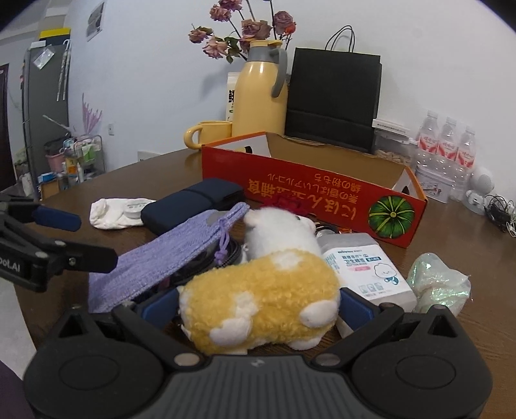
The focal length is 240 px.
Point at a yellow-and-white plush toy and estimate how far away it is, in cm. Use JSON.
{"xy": [261, 300], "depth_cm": 11.1}
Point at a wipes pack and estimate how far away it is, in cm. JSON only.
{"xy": [364, 267], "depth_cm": 16.4}
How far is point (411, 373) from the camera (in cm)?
4.3
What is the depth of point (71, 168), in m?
1.443
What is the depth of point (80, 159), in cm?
132.9
